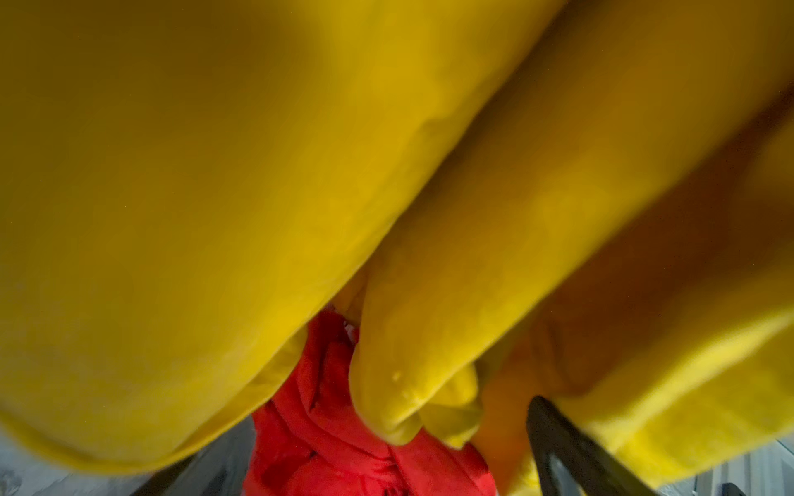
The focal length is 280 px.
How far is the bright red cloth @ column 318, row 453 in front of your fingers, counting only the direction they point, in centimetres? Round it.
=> Something like 5 centimetres.
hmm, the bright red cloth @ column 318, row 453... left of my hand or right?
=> Pretty sure it's left.
